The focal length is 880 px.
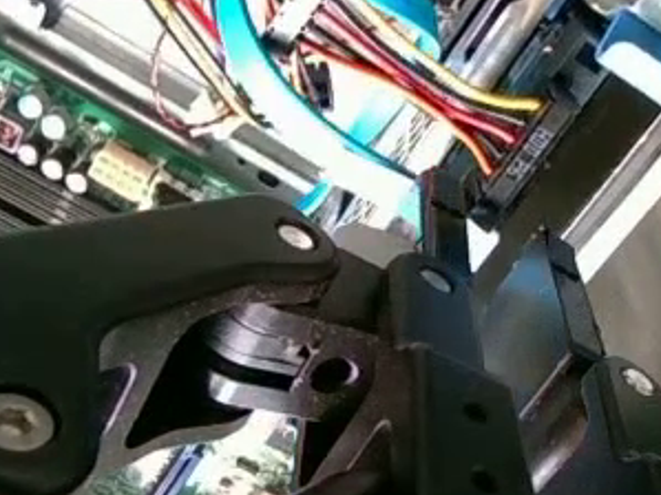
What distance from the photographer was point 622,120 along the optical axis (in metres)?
0.162

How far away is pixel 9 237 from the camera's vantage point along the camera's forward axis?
0.093 meters

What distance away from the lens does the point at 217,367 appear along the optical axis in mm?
110

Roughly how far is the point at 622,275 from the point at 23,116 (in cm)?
21.5

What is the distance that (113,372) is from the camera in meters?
0.092

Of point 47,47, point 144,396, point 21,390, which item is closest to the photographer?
point 21,390

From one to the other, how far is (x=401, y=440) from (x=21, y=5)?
0.266 m

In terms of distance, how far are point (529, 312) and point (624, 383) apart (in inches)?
1.13

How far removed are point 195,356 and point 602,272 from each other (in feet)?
0.765

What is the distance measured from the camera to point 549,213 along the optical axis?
0.172 m

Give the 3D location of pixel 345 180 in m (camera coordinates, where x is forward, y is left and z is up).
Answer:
(0.159, -0.003, 0.012)

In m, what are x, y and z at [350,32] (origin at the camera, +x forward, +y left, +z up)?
(0.157, -0.004, 0.038)

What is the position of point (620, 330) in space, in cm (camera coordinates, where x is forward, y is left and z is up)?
(27.6, -9.4, -2.7)

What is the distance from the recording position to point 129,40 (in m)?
0.319

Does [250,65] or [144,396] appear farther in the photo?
[250,65]

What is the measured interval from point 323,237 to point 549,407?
0.041 m

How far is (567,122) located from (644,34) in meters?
0.022

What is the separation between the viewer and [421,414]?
8.6 centimetres

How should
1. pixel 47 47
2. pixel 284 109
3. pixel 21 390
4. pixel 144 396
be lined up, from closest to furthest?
pixel 21 390
pixel 144 396
pixel 284 109
pixel 47 47

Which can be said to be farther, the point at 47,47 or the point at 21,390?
the point at 47,47

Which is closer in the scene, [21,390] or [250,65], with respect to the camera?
[21,390]

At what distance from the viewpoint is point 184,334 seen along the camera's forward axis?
0.107m

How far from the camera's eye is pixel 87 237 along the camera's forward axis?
3.84 inches
